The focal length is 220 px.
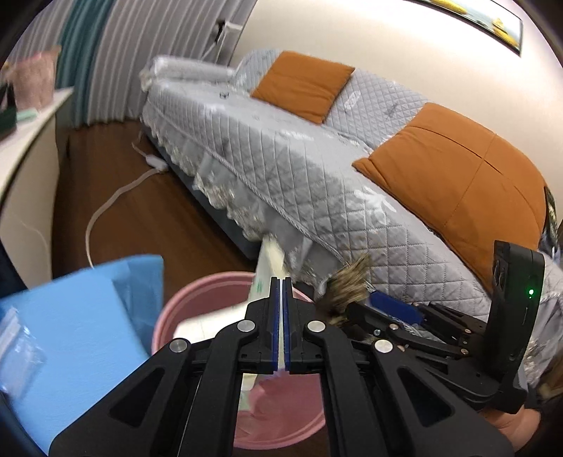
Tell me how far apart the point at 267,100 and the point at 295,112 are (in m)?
0.209

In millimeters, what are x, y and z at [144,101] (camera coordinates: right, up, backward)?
(-1211, 1126, -1378)

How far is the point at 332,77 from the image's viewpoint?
0.897 meters

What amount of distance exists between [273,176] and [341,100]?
2.651 feet

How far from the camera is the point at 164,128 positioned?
0.842 m

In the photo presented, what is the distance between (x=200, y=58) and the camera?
1.418 metres

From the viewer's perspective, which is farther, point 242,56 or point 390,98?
point 242,56

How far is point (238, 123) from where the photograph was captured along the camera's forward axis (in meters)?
0.533

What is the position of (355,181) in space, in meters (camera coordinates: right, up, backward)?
(0.146, 0.094, -0.405)

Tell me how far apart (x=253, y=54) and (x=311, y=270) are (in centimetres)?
166.2

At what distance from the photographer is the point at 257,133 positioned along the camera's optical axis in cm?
50.0

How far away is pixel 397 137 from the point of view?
0.450 metres

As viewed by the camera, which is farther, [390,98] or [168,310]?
[390,98]

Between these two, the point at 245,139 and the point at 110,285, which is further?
the point at 245,139

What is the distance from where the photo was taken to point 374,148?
89.4cm

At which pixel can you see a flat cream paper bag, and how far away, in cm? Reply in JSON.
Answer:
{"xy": [267, 260], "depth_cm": 14.7}

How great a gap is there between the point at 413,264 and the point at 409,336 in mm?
266

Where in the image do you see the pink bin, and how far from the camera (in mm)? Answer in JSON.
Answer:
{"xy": [183, 306], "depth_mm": 250}

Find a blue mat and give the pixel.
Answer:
(70,337)

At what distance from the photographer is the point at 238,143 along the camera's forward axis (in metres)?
0.538
